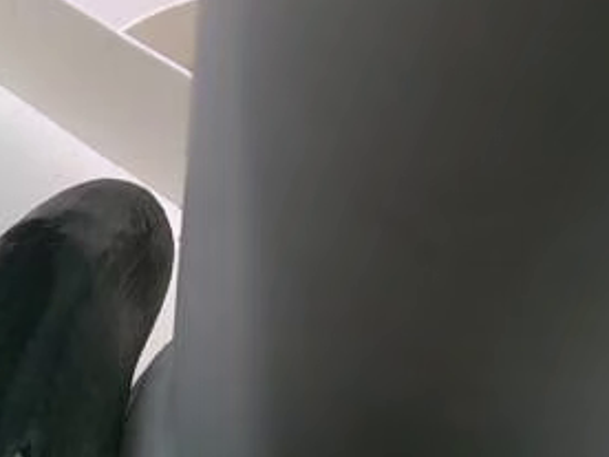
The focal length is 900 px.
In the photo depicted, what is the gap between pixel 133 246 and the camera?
8.0 cm

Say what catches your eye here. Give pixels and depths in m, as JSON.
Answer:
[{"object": "leg", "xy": [550, 100], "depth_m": 0.047}]

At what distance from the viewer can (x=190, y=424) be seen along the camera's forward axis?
6.7 centimetres

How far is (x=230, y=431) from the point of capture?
63 mm

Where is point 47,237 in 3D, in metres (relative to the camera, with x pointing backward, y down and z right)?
(-0.076, 0.001, -0.022)

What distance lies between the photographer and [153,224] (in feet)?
0.290

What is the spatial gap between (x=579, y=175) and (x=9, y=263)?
0.045 meters

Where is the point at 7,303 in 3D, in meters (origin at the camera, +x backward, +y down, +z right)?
(-0.067, 0.006, -0.022)

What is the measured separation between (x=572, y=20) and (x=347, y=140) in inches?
0.59

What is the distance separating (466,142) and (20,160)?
0.392ft

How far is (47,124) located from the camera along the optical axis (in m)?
0.160

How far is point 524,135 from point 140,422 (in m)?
0.040

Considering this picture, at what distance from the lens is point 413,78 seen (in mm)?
50

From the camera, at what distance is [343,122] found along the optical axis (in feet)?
0.176

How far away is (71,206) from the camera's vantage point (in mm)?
85
